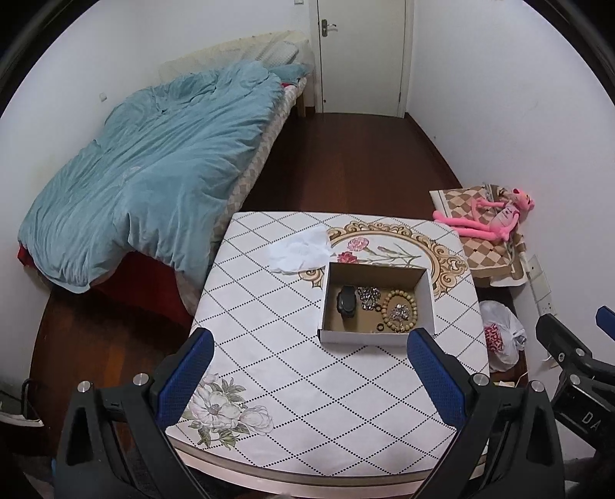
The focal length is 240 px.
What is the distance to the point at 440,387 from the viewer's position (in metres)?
0.073

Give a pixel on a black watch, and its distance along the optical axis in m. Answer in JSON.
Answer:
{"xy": [346, 301], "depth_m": 0.357}

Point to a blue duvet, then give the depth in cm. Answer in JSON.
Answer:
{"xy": [154, 173], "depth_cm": 42.3}

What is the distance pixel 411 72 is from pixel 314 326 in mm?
2415

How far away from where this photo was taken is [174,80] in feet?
4.084

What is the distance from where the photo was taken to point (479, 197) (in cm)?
82.8

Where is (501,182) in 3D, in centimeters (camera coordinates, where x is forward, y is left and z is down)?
(78.1, -89.6, -36.4)

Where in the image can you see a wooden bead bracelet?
(400, 309)

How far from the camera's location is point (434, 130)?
4.655 ft

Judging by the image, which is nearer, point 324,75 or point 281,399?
point 281,399

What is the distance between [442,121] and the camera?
126.1 cm

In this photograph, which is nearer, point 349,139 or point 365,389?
point 365,389

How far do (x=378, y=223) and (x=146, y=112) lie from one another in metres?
1.767

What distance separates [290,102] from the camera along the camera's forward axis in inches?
46.78

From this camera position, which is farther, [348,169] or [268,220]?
[348,169]

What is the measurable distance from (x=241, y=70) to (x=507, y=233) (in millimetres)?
1791

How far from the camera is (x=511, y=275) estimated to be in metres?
0.660

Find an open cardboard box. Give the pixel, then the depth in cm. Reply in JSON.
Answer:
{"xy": [379, 271], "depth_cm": 38.6}

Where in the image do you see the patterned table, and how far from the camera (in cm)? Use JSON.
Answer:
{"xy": [292, 357], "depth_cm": 36.1}

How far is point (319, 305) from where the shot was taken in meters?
0.414

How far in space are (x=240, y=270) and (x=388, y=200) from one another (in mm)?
1009

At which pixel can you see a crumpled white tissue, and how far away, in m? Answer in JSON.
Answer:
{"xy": [300, 250], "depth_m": 0.478}

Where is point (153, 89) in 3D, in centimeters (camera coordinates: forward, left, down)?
(125.2, 131.3, -144.1)
